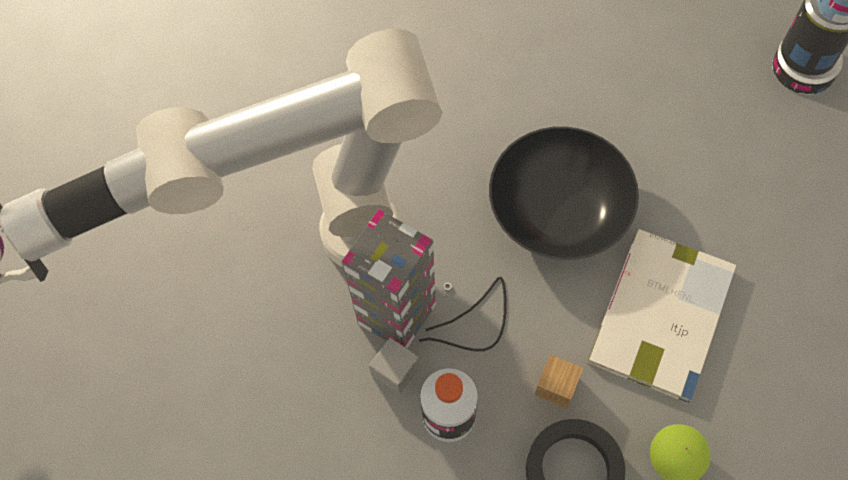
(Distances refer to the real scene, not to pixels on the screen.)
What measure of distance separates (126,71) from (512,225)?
1.914 ft

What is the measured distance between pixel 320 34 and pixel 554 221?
43.0 cm

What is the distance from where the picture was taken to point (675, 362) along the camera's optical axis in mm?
1184

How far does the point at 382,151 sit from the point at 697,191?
473 millimetres

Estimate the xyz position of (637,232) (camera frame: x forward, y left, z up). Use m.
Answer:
(1.253, -0.268, 0.009)

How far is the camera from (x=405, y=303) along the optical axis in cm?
108.7

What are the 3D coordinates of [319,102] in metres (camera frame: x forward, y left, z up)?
(0.972, 0.102, 0.134)

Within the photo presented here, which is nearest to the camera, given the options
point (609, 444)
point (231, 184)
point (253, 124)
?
point (253, 124)

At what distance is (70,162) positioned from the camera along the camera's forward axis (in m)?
1.331

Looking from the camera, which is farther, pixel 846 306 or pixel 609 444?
pixel 846 306

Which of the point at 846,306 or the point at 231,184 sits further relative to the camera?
the point at 231,184

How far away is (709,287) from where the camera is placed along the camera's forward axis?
4.005ft

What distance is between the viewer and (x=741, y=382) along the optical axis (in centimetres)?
118.8

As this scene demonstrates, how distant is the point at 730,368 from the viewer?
3.920 feet

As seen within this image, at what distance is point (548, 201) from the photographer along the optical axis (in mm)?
1286

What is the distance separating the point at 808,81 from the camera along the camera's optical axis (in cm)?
131.5

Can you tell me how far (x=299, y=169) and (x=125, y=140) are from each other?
9.53 inches

